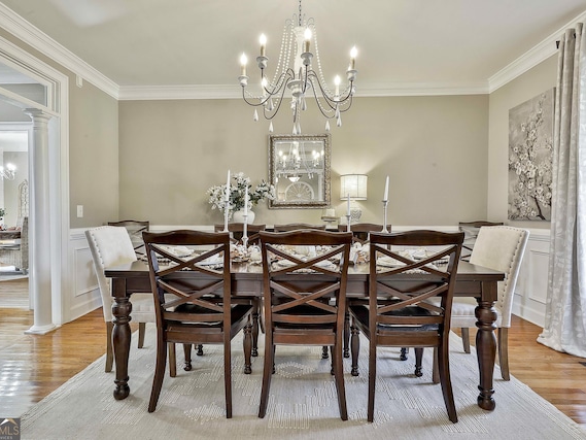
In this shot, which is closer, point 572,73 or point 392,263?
point 392,263

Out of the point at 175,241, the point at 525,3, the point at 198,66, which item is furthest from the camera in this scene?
the point at 198,66

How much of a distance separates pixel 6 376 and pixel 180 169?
2.69 metres

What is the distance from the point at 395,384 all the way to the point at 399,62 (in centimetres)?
309

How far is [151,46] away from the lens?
3042 millimetres

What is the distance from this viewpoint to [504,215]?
3768 mm

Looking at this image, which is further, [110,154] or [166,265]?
[110,154]

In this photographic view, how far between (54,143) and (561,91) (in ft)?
15.1

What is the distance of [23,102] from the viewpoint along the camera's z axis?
2.67 m

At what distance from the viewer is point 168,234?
1573 millimetres

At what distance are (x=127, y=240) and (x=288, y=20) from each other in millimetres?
2195

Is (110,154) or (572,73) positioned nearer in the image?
(572,73)

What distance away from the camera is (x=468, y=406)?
1832 millimetres

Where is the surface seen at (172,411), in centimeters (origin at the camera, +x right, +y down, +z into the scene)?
(-66, 104, 172)

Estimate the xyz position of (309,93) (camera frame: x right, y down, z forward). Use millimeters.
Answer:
(202, -1585, 4011)

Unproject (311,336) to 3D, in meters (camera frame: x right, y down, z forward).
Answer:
(0.09, 0.60, 1.66)

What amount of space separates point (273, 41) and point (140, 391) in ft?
9.82

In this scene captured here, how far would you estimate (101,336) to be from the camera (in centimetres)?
279

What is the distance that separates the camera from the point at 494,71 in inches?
146

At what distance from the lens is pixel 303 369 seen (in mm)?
2232

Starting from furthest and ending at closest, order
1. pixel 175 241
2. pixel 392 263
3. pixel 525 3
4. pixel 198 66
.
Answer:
pixel 198 66, pixel 525 3, pixel 392 263, pixel 175 241

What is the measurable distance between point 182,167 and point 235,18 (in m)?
2.04

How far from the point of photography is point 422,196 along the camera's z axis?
4087 mm
